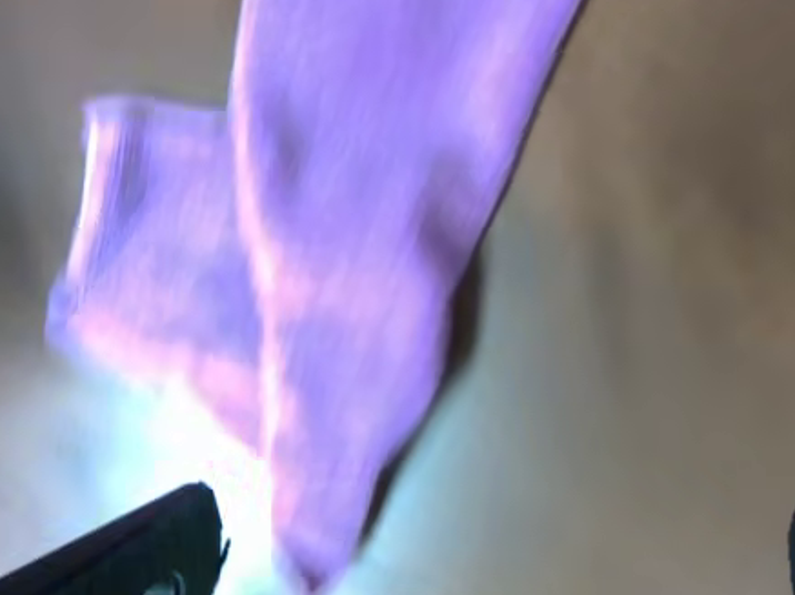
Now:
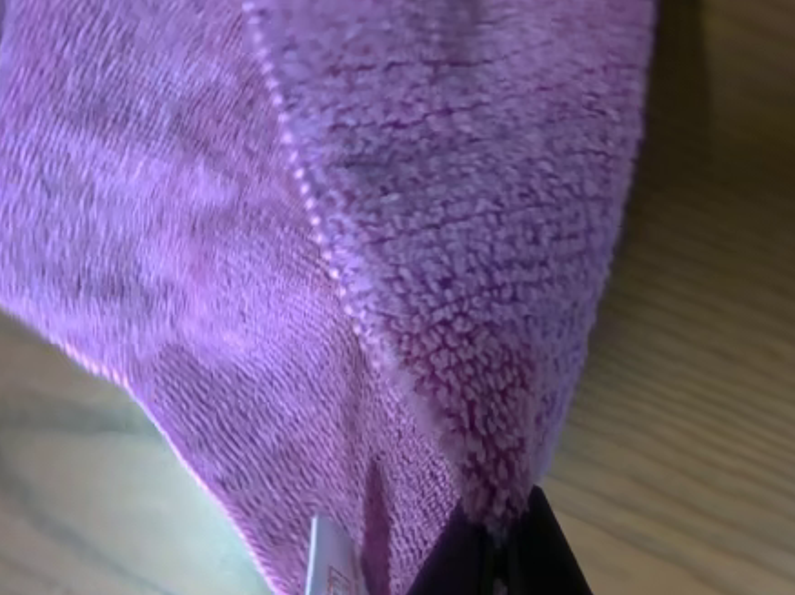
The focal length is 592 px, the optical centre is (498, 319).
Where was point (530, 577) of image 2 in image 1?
on the gripper
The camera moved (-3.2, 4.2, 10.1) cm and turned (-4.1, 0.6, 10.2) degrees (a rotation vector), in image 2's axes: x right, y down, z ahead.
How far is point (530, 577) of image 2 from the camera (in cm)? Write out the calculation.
Same point in image 1: it moves with the camera, so can't triangulate
Estimated depth ≈ 7.0 cm
